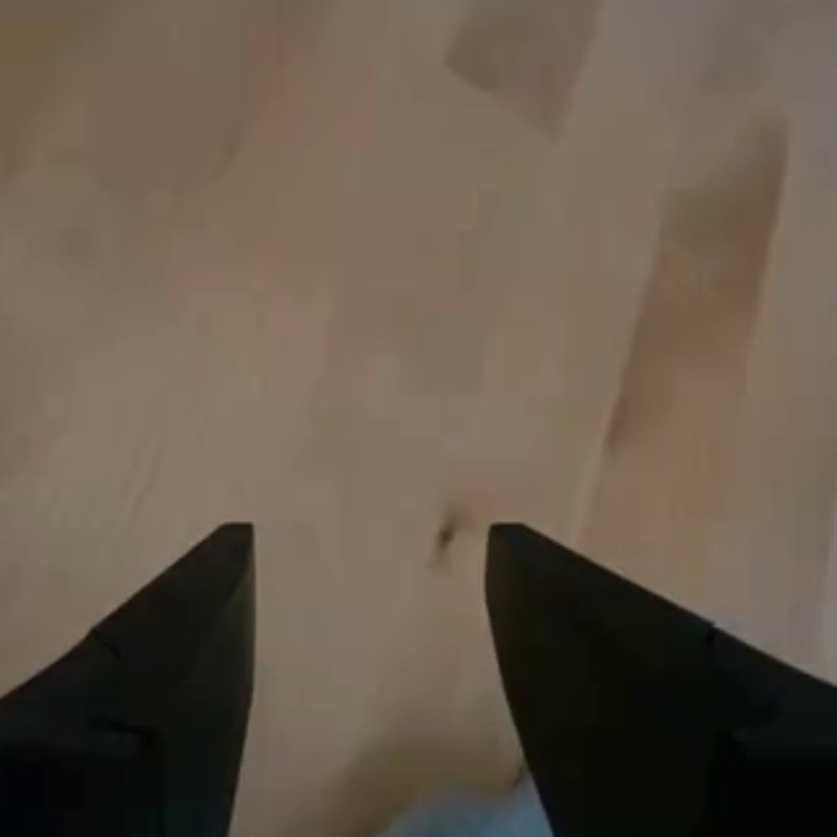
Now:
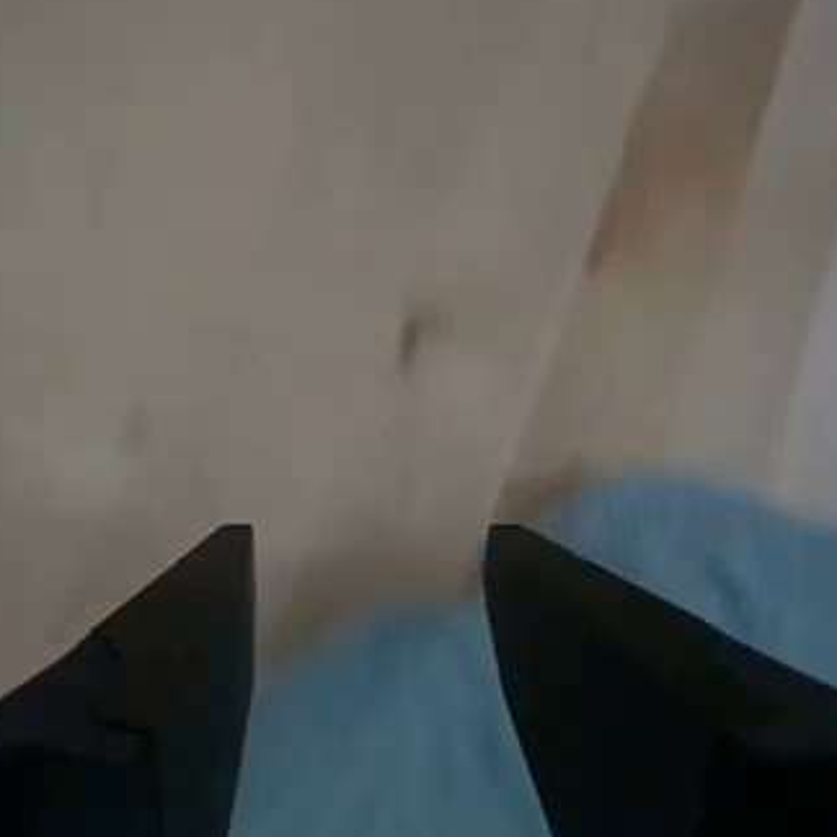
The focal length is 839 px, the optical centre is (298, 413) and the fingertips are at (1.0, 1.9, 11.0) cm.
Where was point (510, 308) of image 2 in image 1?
[536, 497]
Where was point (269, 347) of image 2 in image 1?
[315, 549]
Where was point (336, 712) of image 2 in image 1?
out of view
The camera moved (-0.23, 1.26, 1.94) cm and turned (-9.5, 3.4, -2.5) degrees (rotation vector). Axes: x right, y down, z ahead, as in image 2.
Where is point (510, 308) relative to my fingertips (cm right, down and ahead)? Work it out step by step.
In image 1: (536, 497)
Lens distortion: small
Corrected for the turn = (536, 497) rotated by (9.5, -3.4, 2.5) degrees = (481, 366)
Parallax in y = 366 - 308 = 58 px
Pixels from centre = 366 - 413 = -47 px
Depth = (focal length * move down - pixels from centre * move ahead) / parallax = (839 * 1.26 - (-47) * 1.94) / 58 = (1057.14 - (-91.18)) / 58 = 1148.32 / 58 = 19.8 cm
Right of the camera = (x - centre x) * depth / focal length = (510 - 298) * 19.8 / 839 = 5.0 cm
Down from the camera = (y - centre y) * depth / focal length = (308 - 413) * 19.8 / 839 = -2.5 cm
From the fingertips = (right, down, depth) - fingertips = (5.0, -2.5, 19.8) - (1.0, 1.9, 11.0) = (4.0, -4.4, 8.8) cm
Between the fingers? no
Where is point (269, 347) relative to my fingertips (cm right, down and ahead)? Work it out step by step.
In image 1: (315, 549)
Lens distortion: small
Corrected for the turn = (315, 549) rotated by (9.5, -3.4, 2.5) degrees = (262, 408)
Parallax in y = 408 - 347 = 61 px
Pixels from centre = 408 - 413 = -5 px
Depth = (focal length * move down - pixels from centre * move ahead) / parallax = (839 * 1.26 - (-5) * 1.94) / 61 = (1057.14 - (-9.7)) / 61 = 1066.84 / 61 = 17.5 cm
Right of the camera = (x - centre x) * depth / focal length = (269 - 298) * 17.5 / 839 = -0.6 cm
Down from the camera = (y - centre y) * depth / focal length = (347 - 413) * 17.5 / 839 = -1.4 cm
From the fingertips = (right, down, depth) - fingertips = (-0.6, -1.4, 17.5) - (1.0, 1.9, 11.0) = (-1.6, -3.3, 6.5) cm
Between the fingers? no
